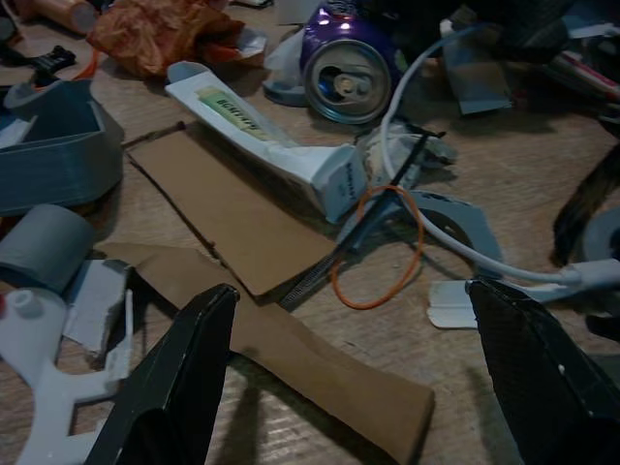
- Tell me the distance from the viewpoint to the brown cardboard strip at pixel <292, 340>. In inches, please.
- about 5.3 inches
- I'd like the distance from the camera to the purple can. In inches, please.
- about 8.8 inches
